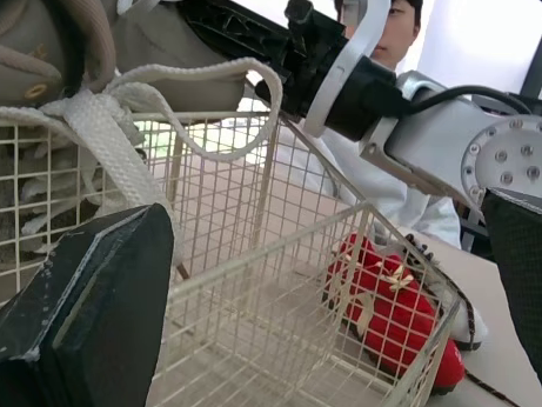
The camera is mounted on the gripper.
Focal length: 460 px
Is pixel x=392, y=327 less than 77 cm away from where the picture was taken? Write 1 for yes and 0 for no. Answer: 1
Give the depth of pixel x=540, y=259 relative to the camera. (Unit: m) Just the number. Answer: 0.078
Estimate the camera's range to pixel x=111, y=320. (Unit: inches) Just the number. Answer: 2.6
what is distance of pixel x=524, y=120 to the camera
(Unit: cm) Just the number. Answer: 21.3
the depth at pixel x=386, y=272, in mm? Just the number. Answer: 395
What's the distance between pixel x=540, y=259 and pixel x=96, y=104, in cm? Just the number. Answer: 12.9
